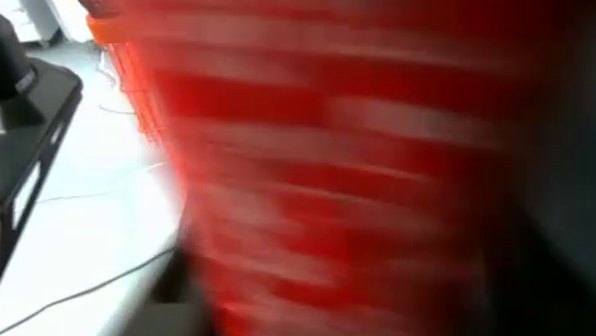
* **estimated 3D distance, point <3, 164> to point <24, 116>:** 6 cm.
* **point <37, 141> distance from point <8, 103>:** 5 cm.
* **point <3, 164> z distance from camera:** 41 cm.
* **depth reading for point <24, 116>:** 44 cm.
